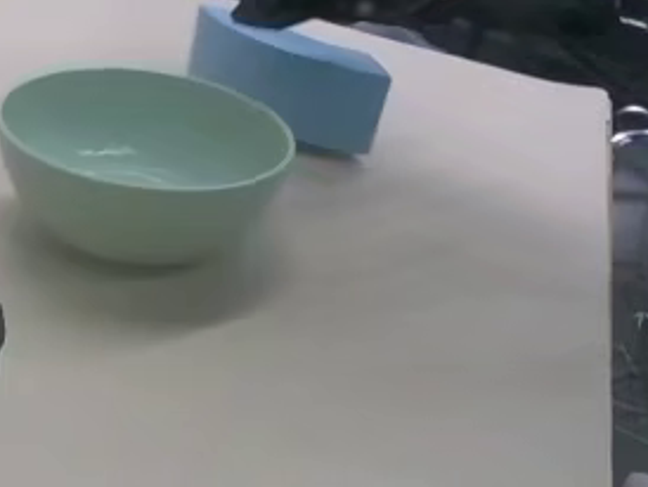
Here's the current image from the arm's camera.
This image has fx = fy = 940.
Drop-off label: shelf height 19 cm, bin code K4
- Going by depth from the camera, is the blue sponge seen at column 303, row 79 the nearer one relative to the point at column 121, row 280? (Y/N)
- N
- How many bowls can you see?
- Just one.
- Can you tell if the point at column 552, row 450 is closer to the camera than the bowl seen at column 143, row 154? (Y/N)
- Y
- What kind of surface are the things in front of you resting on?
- They are resting on a plain, pale, flat surface like a tabletop.
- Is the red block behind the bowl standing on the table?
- The block behind the bowl is blue, not red, and it is on the table.
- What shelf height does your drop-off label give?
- 19 cm
